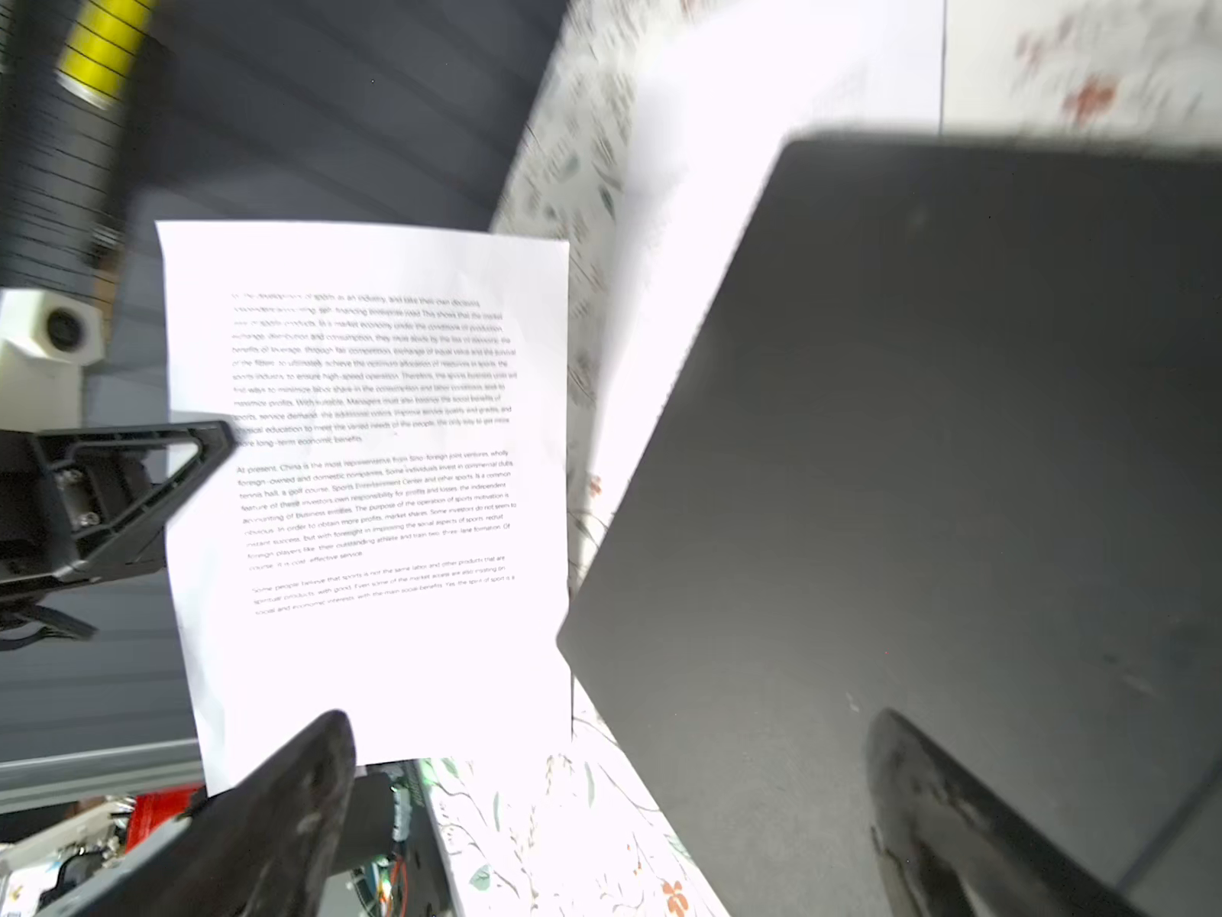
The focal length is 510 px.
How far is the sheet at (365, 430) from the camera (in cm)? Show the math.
True size ≈ 28.2 cm
Edges: (362, 225), (370, 762)
Apparent size = √((370 − 362)² + (762 − 225)²) = 537 px
Distance from the camera = focal length × true size ÷ apparent size = 510 × 28.2 ÷ 537 = 26.8 cm
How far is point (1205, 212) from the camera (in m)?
0.16
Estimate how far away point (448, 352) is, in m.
0.29
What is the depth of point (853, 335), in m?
0.23
